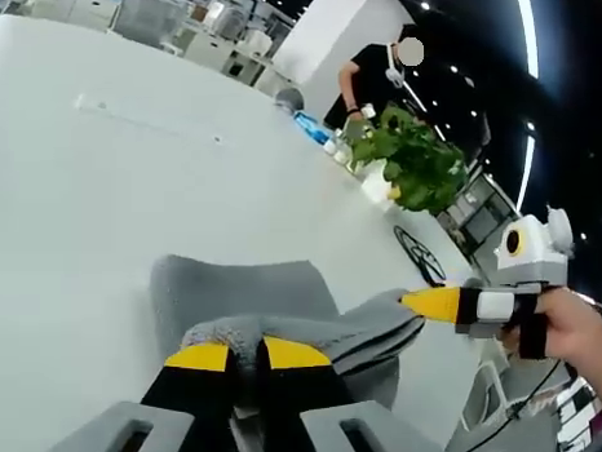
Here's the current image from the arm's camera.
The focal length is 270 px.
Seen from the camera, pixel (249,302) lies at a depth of 19.5 cm.
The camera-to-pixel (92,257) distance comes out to 15.7 cm.
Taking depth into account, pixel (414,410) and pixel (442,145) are 69.7 cm apart.
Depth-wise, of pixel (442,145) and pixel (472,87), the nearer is pixel (442,145).
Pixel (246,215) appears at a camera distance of 33.3 cm.
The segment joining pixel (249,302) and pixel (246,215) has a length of 15.8 cm.
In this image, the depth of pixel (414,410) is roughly 26.9 cm.
